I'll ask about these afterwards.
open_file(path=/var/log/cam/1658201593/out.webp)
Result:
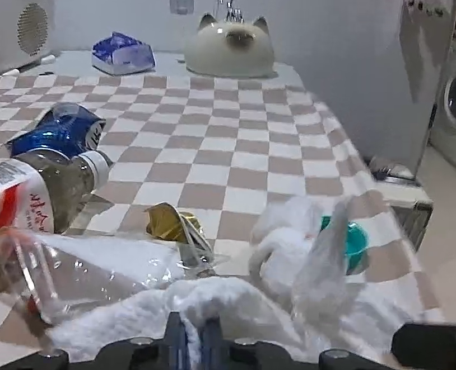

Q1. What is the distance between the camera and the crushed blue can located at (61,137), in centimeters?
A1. 34.3

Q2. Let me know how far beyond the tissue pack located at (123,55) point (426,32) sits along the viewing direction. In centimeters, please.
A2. 17.9

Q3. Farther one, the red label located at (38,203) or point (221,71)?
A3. point (221,71)

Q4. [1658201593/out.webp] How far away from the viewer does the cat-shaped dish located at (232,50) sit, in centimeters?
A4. 75.7

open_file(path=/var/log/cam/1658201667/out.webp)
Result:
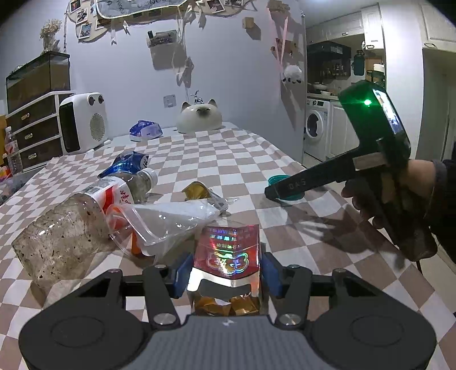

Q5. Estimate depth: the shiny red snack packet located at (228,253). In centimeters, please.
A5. 14.8

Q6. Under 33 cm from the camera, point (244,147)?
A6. No

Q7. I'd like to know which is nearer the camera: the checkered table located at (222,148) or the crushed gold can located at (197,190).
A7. crushed gold can

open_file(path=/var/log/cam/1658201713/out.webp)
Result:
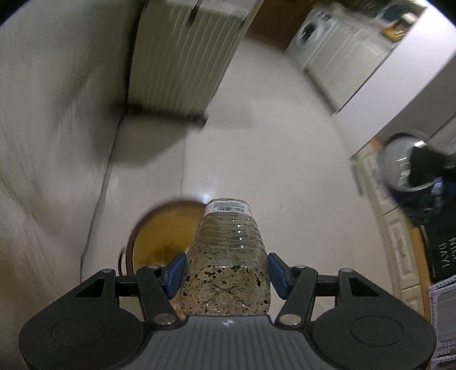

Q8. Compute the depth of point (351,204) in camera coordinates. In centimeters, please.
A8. 107.7

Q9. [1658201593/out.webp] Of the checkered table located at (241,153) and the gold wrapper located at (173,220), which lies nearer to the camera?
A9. gold wrapper

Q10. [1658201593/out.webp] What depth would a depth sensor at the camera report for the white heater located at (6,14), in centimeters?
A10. 65.5

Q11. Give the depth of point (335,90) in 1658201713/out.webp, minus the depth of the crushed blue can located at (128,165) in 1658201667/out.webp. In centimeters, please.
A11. 119.7

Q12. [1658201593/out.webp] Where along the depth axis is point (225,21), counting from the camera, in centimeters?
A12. 77.4

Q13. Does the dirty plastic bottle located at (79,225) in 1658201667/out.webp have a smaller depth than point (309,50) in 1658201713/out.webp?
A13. Yes

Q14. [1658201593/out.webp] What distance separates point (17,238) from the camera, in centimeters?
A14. 20.6

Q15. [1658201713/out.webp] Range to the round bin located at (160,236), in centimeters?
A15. 46.4

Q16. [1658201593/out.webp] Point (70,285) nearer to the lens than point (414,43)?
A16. Yes

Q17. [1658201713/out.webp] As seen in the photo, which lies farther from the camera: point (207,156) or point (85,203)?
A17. point (207,156)

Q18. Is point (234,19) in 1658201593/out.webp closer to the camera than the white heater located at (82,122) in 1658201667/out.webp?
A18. No

